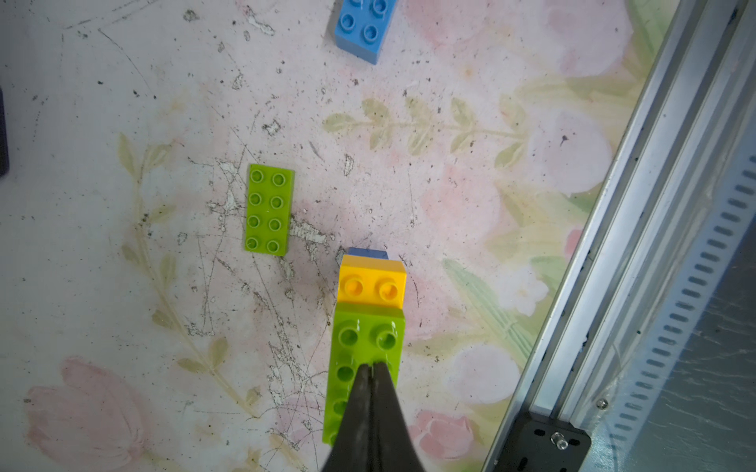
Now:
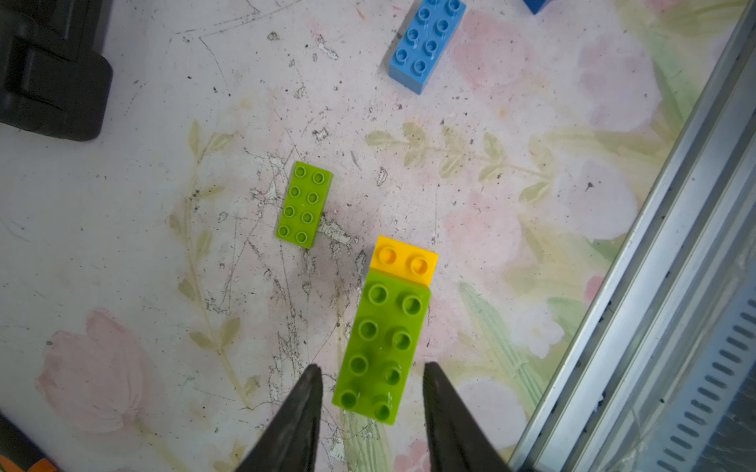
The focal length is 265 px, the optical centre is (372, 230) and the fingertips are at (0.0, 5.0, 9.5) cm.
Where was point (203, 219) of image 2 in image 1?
[161, 244]
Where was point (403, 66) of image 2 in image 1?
[351, 35]
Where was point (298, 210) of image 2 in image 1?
[264, 219]
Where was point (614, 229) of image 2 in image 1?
[590, 179]
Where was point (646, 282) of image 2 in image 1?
[622, 226]
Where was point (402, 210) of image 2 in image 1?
[375, 197]
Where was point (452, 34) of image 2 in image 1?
out of view
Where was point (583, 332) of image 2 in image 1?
[566, 285]
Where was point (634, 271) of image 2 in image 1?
[610, 218]
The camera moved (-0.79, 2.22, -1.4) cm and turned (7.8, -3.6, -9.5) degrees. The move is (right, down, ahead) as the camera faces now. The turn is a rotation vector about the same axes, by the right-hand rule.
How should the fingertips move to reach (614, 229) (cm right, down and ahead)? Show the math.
In image 1: (590, 179)
Lens distortion: small, but non-square pixels can throw off triangulation
Depth ~ 22.0 cm
Right of the camera = (x - centre x) * depth / focal length = (614 - 372) * 22.0 / 265 = 20.1 cm
Down from the camera = (y - centre y) * depth / focal length = (229 - 230) * 22.0 / 265 = -0.1 cm
Offset = (right, down, depth) - fingertips = (20.1, -0.1, 22.0) - (0.0, 5.0, 9.5) = (20.1, -5.1, 12.5) cm
If I closed now, would that point be between the fingertips? no
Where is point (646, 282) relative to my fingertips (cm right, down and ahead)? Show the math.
In image 1: (622, 226)
Lens distortion: small, but non-square pixels can throw off triangulation
Depth ~ 21.8 cm
Right of the camera ~ 22.6 cm
Down from the camera ~ 4.0 cm
Offset = (right, down, depth) - fingertips = (22.6, 4.0, 21.8) - (0.0, 5.0, 9.5) = (22.6, -1.0, 12.3) cm
If I closed now, would that point be between the fingertips? no
